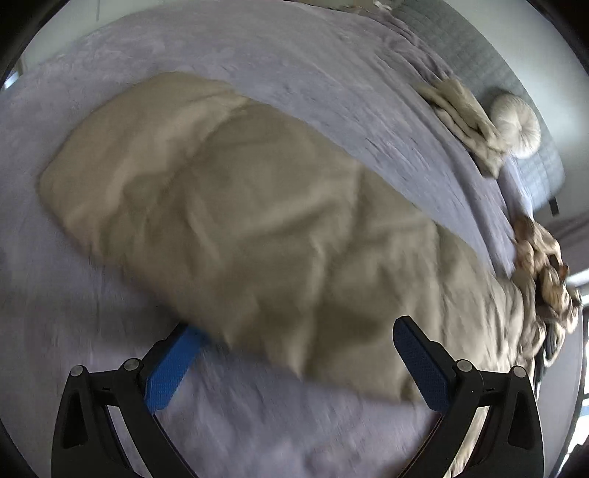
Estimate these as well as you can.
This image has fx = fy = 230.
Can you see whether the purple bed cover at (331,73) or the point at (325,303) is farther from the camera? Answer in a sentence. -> Between the purple bed cover at (331,73) and the point at (325,303), the one lying at greater depth is the purple bed cover at (331,73).
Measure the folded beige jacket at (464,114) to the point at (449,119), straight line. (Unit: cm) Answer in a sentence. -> distance from the folded beige jacket at (464,114) to the point at (449,119) is roughly 6.2 cm
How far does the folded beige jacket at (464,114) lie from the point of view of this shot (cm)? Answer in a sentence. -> The depth of the folded beige jacket at (464,114) is 39.5 cm.
